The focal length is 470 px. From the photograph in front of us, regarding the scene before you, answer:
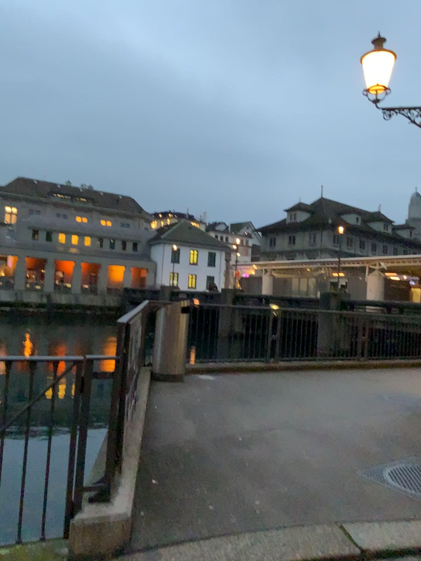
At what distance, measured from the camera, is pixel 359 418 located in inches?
193

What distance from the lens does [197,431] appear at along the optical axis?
14.1ft

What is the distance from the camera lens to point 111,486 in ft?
8.91

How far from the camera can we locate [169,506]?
2916mm

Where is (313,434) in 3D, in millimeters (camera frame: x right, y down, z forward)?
(990, 1520, 4430)

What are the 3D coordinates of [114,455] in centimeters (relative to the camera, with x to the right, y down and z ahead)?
(-57, 108, 277)

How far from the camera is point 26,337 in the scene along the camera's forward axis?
242 centimetres

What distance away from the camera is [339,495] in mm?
3232

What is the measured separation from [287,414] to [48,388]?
124 inches

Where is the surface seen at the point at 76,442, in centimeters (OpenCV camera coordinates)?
(-72, 91, 251)

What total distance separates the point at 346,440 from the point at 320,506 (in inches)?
54.3

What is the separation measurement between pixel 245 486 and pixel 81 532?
4.12 ft

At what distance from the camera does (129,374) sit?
2760mm

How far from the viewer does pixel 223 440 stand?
4094mm

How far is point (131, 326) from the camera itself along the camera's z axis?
2699 mm
